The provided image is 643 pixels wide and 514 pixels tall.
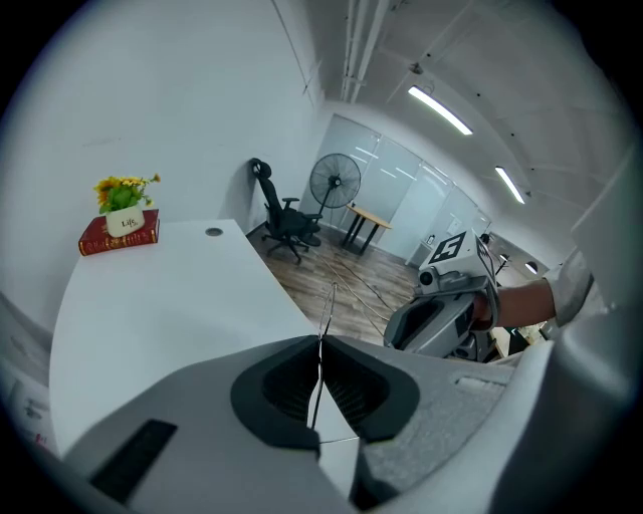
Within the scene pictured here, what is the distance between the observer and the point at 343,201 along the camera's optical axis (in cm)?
230.7

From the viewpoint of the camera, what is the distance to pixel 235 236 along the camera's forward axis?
0.557 metres

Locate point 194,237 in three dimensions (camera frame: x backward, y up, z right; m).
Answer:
(-0.453, 0.077, -0.466)

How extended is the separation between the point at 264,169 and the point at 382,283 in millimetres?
2262

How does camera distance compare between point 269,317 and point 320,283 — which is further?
point 320,283

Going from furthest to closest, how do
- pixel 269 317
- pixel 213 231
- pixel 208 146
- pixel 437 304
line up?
pixel 208 146 → pixel 213 231 → pixel 269 317 → pixel 437 304

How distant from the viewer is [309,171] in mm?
3123

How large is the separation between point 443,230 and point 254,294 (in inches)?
191.54

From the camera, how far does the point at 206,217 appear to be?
3.299ft

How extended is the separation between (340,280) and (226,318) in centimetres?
178.7

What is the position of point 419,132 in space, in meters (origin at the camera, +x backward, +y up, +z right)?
(-2.549, 2.944, 2.246)

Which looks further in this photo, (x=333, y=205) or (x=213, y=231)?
(x=333, y=205)

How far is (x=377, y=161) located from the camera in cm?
298.5

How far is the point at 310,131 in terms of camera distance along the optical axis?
251.2 cm

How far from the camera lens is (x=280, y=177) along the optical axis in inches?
87.21

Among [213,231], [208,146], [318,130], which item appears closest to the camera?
[213,231]

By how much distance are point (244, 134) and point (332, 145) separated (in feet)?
8.453

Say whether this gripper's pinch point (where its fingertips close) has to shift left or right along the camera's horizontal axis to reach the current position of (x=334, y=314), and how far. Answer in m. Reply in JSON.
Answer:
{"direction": "right", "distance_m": 0.108}

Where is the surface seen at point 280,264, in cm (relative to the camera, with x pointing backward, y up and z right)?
(-182.3, -7.6, -51.4)

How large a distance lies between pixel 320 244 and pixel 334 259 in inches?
17.17

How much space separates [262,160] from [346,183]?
124.5 centimetres

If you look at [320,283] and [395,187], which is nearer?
[320,283]

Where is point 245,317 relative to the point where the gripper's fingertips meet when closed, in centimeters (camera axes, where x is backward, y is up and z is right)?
(-21.3, -8.8, -19.0)

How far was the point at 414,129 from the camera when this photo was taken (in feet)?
8.309

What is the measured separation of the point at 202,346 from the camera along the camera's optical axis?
228mm

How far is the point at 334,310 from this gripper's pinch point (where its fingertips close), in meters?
1.500

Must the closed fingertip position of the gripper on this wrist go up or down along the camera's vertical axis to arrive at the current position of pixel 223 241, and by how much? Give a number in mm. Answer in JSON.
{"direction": "up", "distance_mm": 117}
